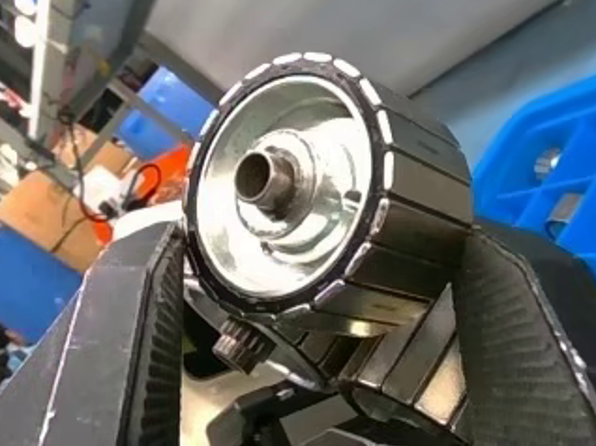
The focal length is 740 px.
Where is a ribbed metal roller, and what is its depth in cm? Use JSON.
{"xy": [327, 205], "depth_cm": 9.9}
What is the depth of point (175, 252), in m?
0.095
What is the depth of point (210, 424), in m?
0.148
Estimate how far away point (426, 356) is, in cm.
13.0
